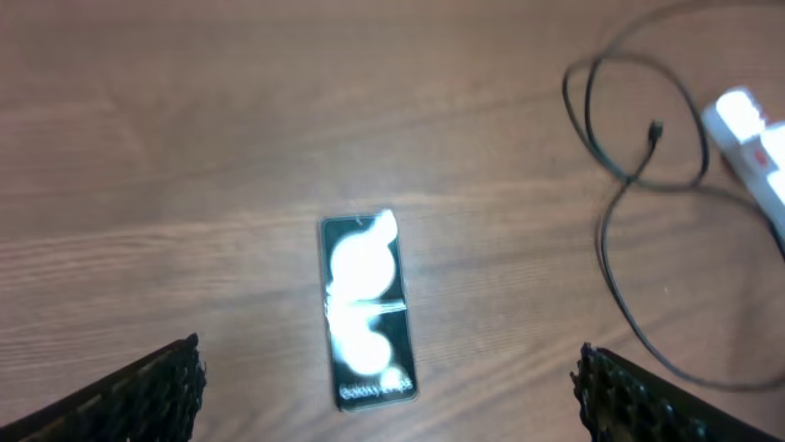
<question>Horizontal and vertical move so the jaws point at the phone at (374,379)?</question>
<answer>left by 1 in, down by 8 in</answer>
<question>Would the hand remain short of the phone at (374,379) following a 5.2 in forward move along its axis?</question>
<answer>yes</answer>
